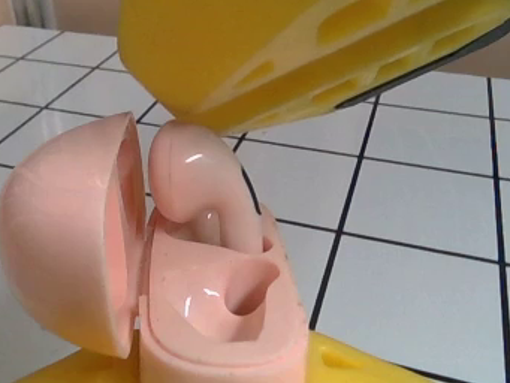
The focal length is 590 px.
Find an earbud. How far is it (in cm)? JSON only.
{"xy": [196, 180], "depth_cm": 8.2}
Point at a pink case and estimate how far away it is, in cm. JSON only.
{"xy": [90, 195], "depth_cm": 6.5}
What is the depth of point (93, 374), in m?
0.07
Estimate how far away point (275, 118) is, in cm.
10.9
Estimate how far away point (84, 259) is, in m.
0.06
